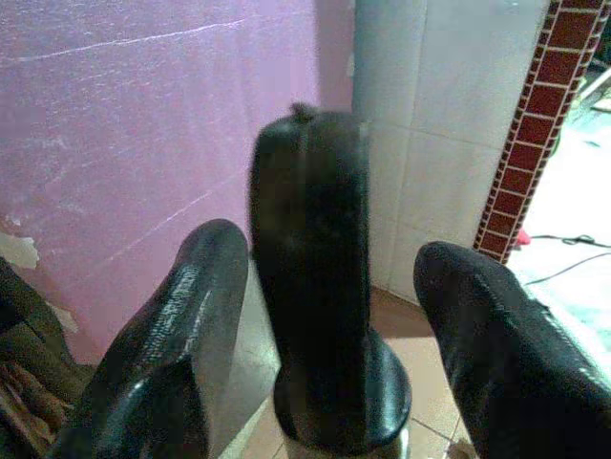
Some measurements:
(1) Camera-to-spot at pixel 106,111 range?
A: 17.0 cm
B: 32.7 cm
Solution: B
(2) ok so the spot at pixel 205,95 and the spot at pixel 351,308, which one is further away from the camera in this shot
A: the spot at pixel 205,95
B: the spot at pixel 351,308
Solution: A
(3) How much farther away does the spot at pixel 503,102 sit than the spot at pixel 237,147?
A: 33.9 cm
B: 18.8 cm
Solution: B
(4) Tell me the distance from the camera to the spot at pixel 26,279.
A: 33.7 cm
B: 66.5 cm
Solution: A
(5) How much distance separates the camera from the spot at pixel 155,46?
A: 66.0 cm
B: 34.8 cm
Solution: B
